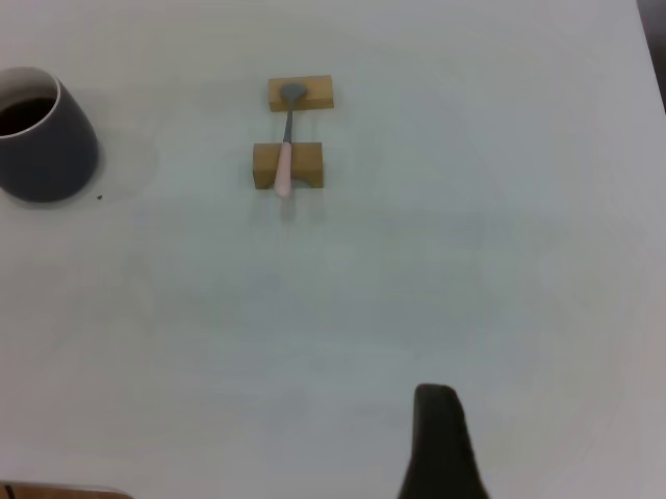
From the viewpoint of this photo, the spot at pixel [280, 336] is 18.0 inches away.
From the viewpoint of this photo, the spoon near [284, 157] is 19.7 inches away.
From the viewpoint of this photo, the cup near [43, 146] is 18.5 inches away.
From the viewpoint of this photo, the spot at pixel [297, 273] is 18.9 inches away.
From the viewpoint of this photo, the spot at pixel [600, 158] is 20.9 inches away.
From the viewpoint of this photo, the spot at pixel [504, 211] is 19.9 inches away.
